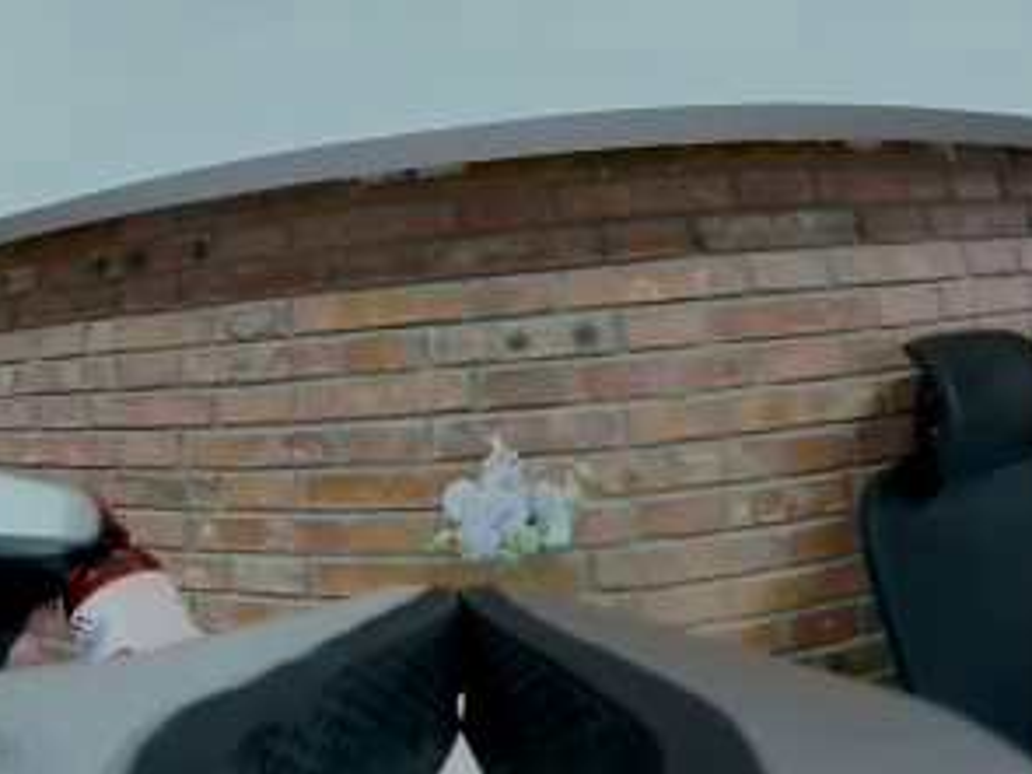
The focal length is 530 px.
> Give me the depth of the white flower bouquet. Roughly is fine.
Roughly 491 mm.
